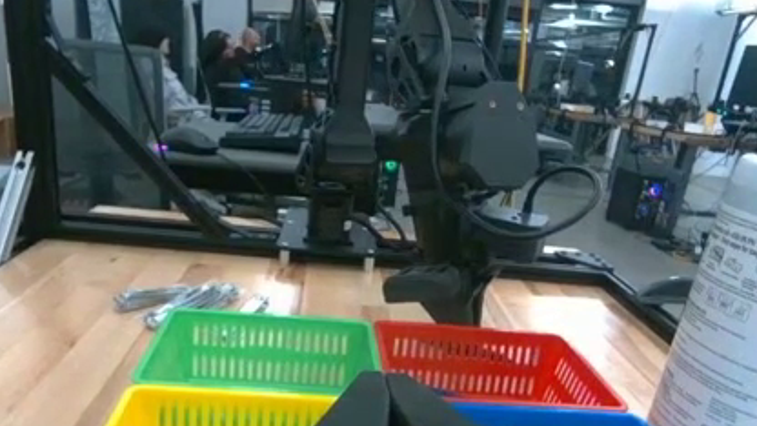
[request] If the red tray at pixel <506, 368> had to be moved to sit on the centre marker, should it go left or right?
A) right B) left
[reply] B) left
[request] To put the red tray at pixel <506, 368> dead centre, is aiming the camera a bit more to the right the correct fix?
A) yes B) no
[reply] A) yes
